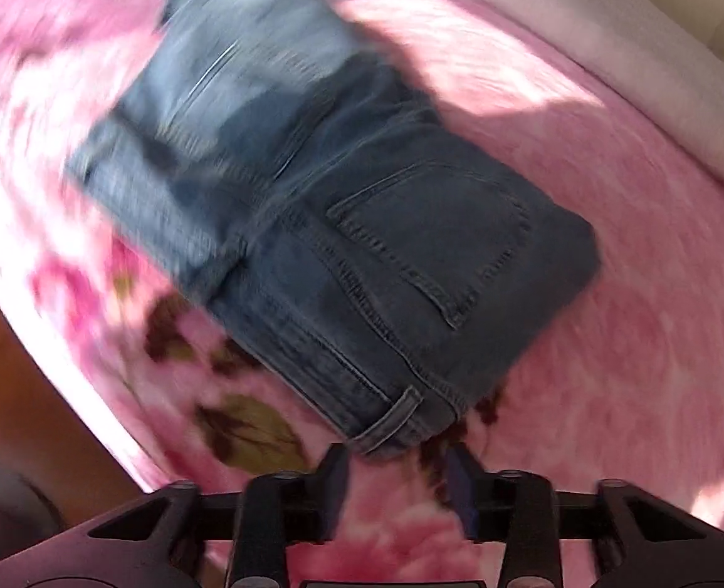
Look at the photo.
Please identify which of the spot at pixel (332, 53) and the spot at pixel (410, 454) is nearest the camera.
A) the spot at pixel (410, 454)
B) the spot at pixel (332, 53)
A
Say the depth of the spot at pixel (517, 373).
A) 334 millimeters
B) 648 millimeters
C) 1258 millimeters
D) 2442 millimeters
A
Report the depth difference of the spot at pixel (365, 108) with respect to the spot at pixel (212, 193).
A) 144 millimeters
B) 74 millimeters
B
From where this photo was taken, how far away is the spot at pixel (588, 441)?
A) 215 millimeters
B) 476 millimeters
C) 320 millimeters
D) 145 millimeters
C
